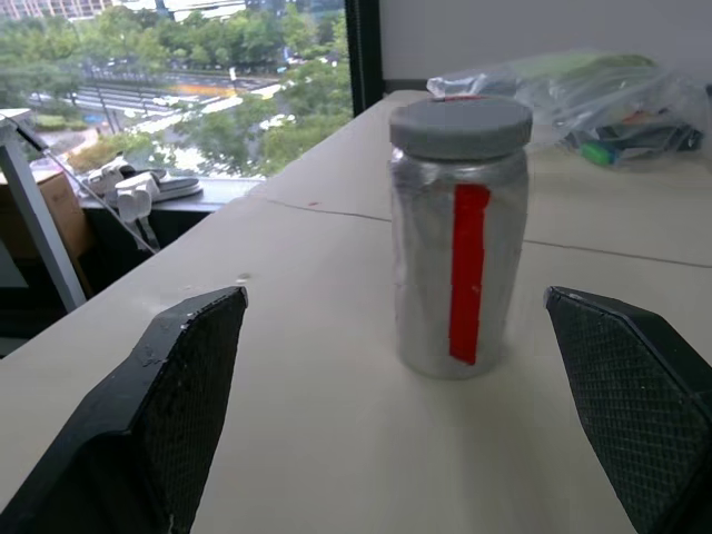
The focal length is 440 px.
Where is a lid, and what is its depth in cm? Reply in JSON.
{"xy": [451, 128], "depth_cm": 13.0}
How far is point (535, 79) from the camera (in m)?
0.40
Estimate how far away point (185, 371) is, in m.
0.07
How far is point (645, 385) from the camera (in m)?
0.07
